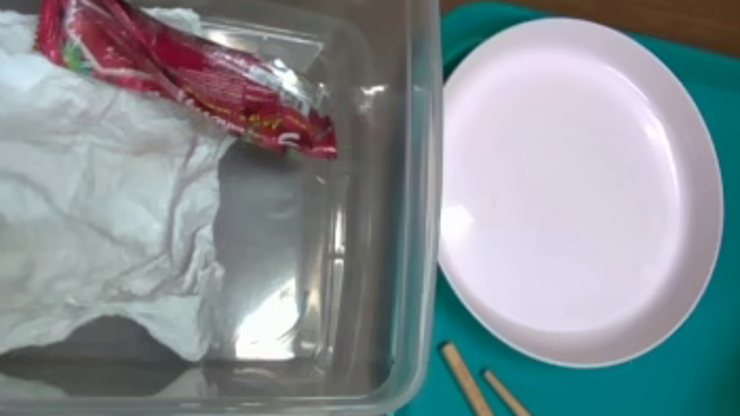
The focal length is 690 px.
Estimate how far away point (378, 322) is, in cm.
33.9
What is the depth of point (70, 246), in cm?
27.8
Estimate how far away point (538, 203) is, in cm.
37.7
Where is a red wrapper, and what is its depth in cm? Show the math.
Location: (100, 36)
Edge pixels: (42, 1), (336, 148)
Size in the image = √((336 − 42)² + (148 − 1)²) = 329 px
Real size ≈ 13.2 cm
Distance from the camera = focal length × real size ÷ size in the image = 690 × 13.2 ÷ 329 = 27.7 cm
